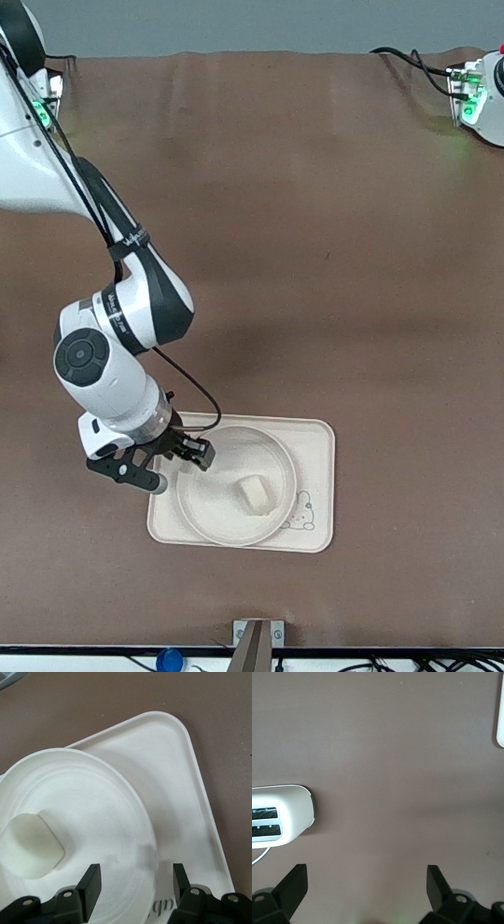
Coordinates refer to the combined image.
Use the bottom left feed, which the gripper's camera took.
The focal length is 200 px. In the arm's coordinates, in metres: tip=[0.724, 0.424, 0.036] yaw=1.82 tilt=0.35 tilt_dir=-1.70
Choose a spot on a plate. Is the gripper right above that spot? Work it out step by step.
Plate: pixel (85, 793)
Going straight down, the gripper lands at: (145, 864)
Offset right in the image ≈ -0.060 m
Offset up in the image ≈ 0.067 m
Image right, in the arm's axes = (cos(yaw), sin(yaw)) = (cos(1.82), sin(1.82)) = (-0.247, 0.969)
Image up, in the arm's axes = (-sin(yaw), cos(yaw)) = (-0.969, -0.247)
Move = offset right × image right + offset up × image up = -0.060 × (-0.247, 0.969) + 0.067 × (-0.969, -0.247) = (-0.050, -0.075) m
New position = tip + move = (0.724, 0.424) + (-0.050, -0.075) = (0.674, 0.349) m
Distance to move = √((-0.050)² + (-0.075)²) = 0.090 m
Lined up (within 0.02 m)? 0.090 ≥ 0.02, so no
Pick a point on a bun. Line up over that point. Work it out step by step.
Bun: pixel (30, 845)
Going straight down, the gripper lands at: (145, 864)
Offset right in the image ≈ -0.096 m
Offset up in the image ≈ 0.019 m
Image right, in the arm's axes = (cos(yaw), sin(yaw)) = (cos(1.82), sin(1.82)) = (-0.247, 0.969)
Image up, in the arm's axes = (-sin(yaw), cos(yaw)) = (-0.969, -0.247)
Move = offset right × image right + offset up × image up = -0.096 × (-0.247, 0.969) + 0.019 × (-0.969, -0.247) = (0.005, -0.098) m
New position = tip + move = (0.724, 0.424) + (0.005, -0.098) = (0.729, 0.326) m
Distance to move = √(0.005² + (-0.098)²) = 0.098 m
Lined up already (within 0.02 m)? 0.098 ≥ 0.02, so no
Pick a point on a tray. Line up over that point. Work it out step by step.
Tray: pixel (180, 776)
Going straight down, the gripper lands at: (145, 864)
Offset right in the image ≈ 0.032 m
Offset up in the image ≈ 0.078 m
Image right, in the arm's axes = (cos(yaw), sin(yaw)) = (cos(1.82), sin(1.82)) = (-0.247, 0.969)
Image up, in the arm's axes = (-sin(yaw), cos(yaw)) = (-0.969, -0.247)
Move = offset right × image right + offset up × image up = 0.032 × (-0.247, 0.969) + 0.078 × (-0.969, -0.247) = (-0.083, 0.012) m
New position = tip + move = (0.724, 0.424) + (-0.083, 0.012) = (0.641, 0.436) m
Distance to move = √((-0.083)² + 0.012²) = 0.084 m
Lined up already (within 0.02 m)? 0.084 ≥ 0.02, so no
